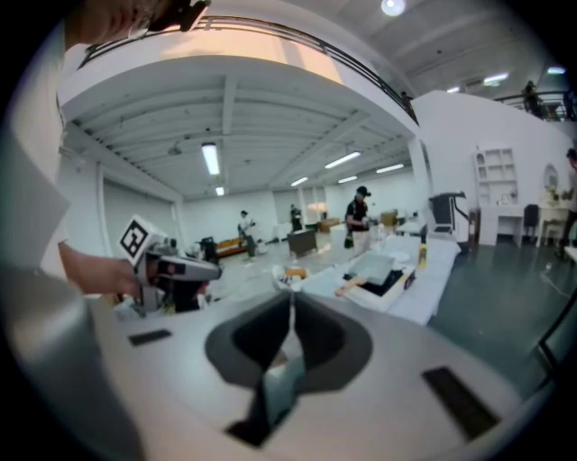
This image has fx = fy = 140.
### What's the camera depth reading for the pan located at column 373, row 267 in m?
0.52

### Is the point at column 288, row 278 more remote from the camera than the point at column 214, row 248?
Nope

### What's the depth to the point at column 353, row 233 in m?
2.29

